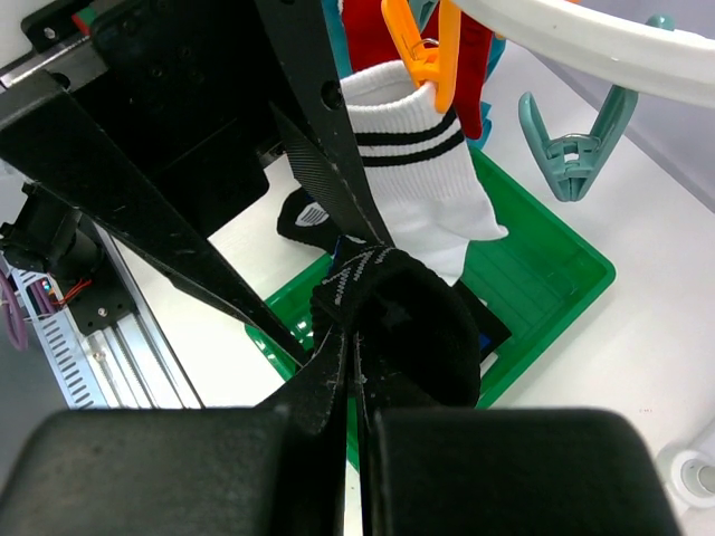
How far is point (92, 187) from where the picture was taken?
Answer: 11.3 centimeters
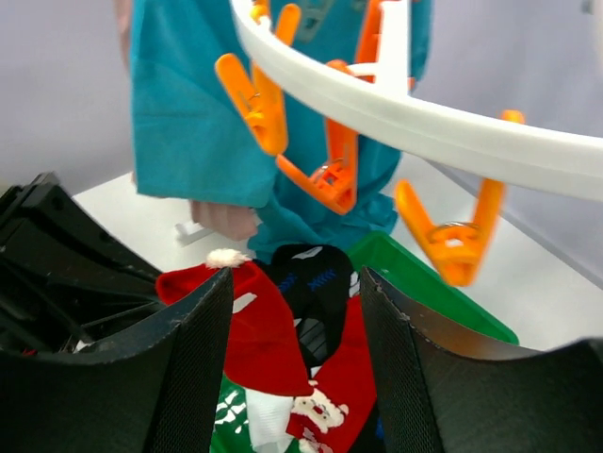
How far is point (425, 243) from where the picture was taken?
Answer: 14.2 centimeters
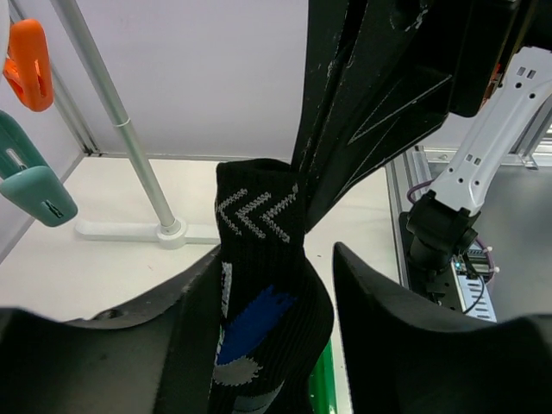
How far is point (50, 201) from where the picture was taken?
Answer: 12.9 centimeters
